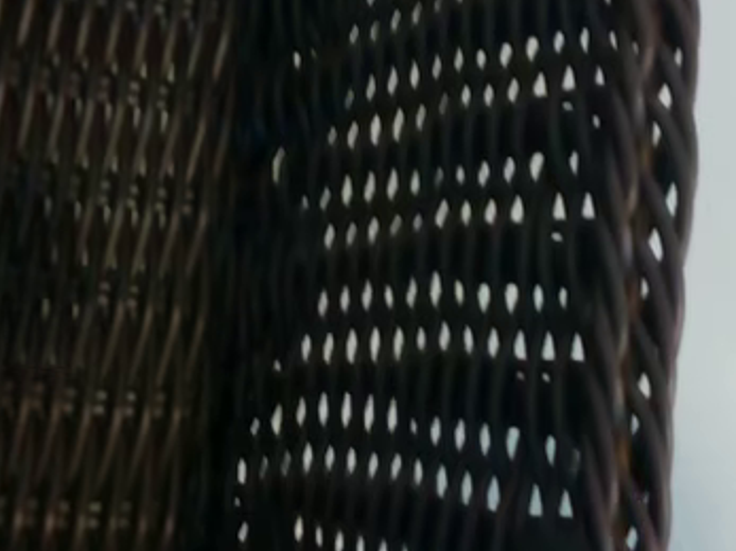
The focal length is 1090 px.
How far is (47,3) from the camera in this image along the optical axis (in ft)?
0.704

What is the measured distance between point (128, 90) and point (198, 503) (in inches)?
3.39

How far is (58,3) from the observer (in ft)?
0.707

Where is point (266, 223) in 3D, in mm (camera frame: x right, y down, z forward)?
(-21, -11, 227)

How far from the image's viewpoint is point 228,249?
23.0cm

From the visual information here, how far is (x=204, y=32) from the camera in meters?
0.228

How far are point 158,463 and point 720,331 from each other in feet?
0.469

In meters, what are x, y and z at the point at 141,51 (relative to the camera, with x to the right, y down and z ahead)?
(-0.046, -0.046, 0.222)

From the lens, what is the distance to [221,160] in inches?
9.04

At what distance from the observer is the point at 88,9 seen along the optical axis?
0.714ft

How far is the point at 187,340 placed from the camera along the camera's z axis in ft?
0.743

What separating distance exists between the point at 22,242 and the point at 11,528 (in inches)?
2.18

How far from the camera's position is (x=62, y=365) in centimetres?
21.7

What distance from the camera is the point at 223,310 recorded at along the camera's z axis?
230 mm

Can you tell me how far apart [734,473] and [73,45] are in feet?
0.616

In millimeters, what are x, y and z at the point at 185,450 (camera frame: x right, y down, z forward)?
(-37, 36, 226)

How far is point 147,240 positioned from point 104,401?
3.3cm

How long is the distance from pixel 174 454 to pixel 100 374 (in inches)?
0.89
